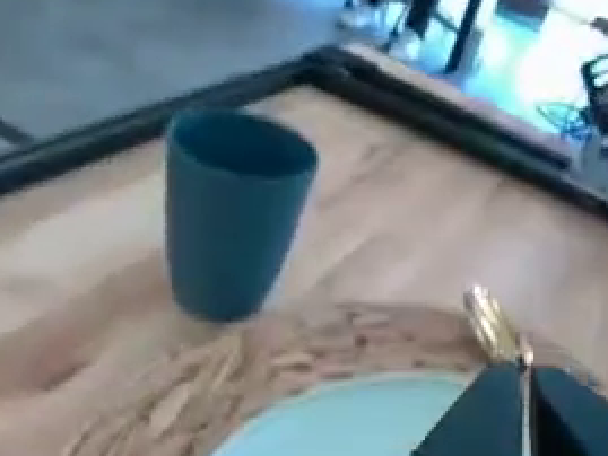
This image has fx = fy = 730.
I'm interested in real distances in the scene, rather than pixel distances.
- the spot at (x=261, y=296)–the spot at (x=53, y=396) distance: 116 millimeters
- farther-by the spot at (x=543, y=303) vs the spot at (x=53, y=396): 136 millimeters
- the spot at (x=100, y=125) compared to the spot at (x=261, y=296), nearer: The spot at (x=261, y=296)
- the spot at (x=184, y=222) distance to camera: 397 millimeters
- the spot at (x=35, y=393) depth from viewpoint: 362 millimeters
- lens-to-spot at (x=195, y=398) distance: 360 millimeters
